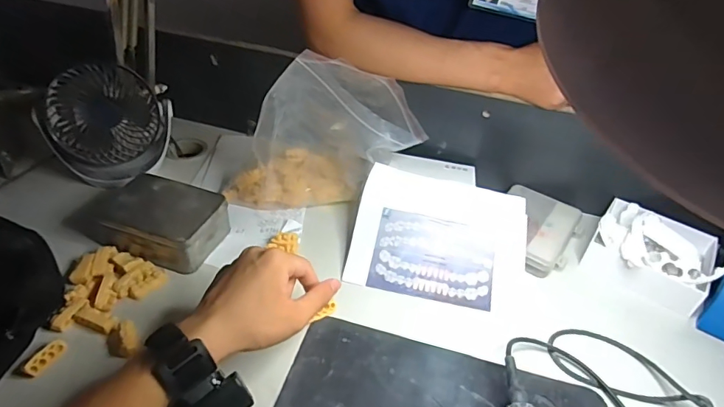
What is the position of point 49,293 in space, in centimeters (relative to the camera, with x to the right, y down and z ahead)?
(-30.8, 8.9, 45.0)

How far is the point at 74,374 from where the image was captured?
41.6 cm

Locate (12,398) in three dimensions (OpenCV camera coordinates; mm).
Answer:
(-299, 167, 391)

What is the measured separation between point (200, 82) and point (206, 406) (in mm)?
508

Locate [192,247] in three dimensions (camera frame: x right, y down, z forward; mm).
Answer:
(-189, 49, 510)

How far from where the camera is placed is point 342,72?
1.844ft

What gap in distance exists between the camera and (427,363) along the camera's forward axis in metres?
0.458

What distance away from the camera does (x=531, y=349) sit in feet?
1.604

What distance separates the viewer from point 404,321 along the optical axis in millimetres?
497

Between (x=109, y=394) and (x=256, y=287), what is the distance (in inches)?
4.86

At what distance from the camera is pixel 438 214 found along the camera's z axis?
58.9 centimetres

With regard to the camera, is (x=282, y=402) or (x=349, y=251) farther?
(x=349, y=251)

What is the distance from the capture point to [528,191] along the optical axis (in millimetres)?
690

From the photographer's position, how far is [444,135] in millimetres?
684

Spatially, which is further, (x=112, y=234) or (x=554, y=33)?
(x=112, y=234)

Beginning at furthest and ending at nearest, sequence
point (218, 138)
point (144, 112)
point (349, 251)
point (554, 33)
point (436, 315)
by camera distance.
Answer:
point (218, 138) → point (144, 112) → point (349, 251) → point (436, 315) → point (554, 33)

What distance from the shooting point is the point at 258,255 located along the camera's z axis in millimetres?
390

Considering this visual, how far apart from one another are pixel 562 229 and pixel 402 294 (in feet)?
0.819

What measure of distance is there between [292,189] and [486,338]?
1.047 ft

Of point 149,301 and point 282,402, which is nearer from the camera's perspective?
point 282,402

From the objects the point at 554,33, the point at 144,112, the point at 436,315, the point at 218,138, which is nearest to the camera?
the point at 554,33

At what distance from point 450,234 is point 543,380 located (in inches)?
7.57

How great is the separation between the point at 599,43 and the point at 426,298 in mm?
384
